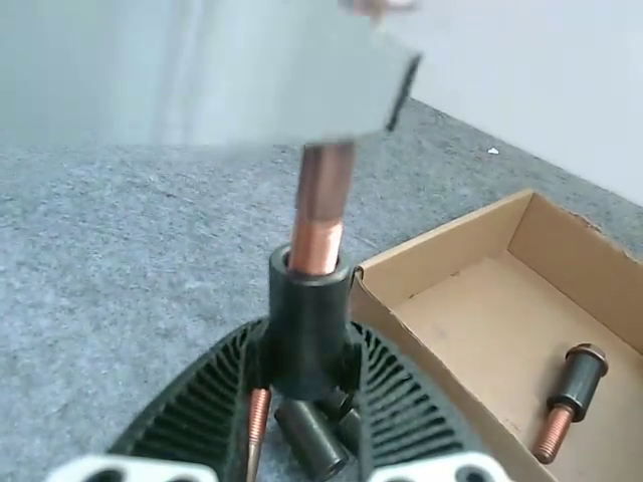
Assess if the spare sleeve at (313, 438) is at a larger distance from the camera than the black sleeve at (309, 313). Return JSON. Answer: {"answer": true}
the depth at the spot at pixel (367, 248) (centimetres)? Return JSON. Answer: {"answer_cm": 30.8}
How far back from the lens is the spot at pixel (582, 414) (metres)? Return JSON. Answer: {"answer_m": 0.223}
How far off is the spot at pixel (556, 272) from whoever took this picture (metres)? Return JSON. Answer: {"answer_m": 0.303}
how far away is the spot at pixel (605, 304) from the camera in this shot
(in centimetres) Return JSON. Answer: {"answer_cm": 28.4}
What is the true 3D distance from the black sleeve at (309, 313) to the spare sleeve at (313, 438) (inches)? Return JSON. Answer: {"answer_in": 4.4}
